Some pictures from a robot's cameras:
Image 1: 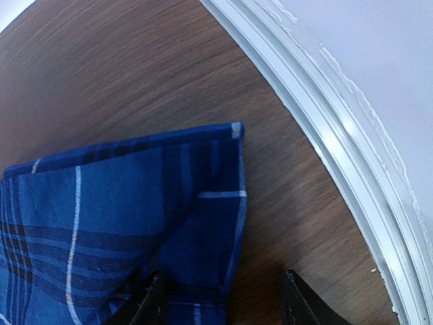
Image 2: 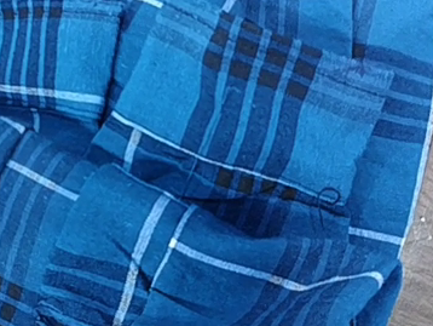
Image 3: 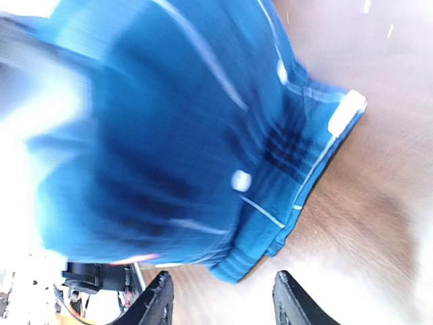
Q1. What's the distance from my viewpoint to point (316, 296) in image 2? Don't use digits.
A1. Thirteen centimetres

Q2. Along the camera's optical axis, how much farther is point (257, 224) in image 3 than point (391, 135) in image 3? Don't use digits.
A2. Seven centimetres

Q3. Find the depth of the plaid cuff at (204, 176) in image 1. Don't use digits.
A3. Ten centimetres

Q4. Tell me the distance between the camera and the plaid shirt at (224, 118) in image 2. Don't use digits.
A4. Fourteen centimetres

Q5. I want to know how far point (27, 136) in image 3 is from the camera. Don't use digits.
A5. Six centimetres

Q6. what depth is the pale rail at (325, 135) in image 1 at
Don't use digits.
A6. Eleven centimetres

